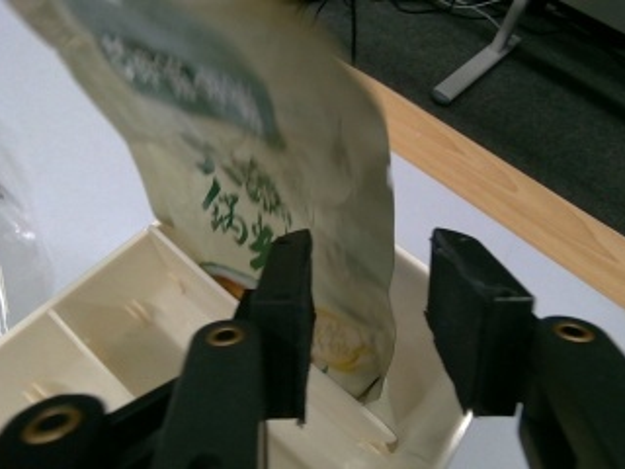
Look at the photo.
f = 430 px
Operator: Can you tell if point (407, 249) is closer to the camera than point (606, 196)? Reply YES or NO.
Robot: YES
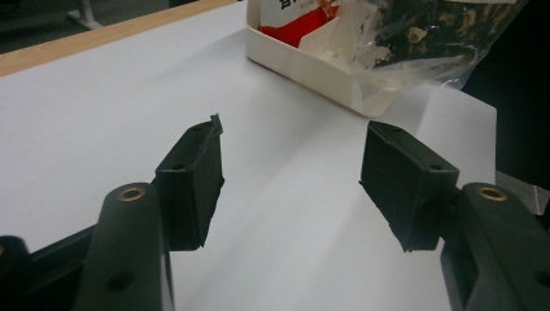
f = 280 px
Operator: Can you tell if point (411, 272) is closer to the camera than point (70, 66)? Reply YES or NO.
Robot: YES
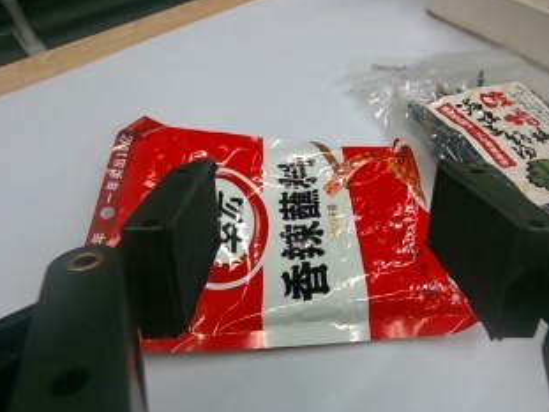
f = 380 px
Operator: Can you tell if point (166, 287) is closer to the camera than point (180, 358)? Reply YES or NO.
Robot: YES
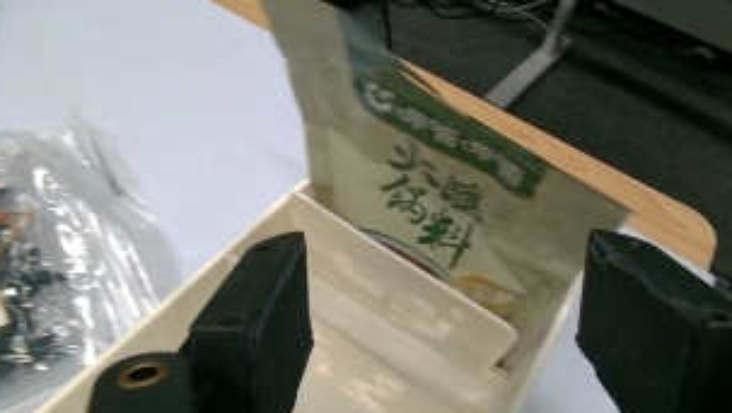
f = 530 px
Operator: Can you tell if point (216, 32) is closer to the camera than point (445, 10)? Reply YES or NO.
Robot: YES
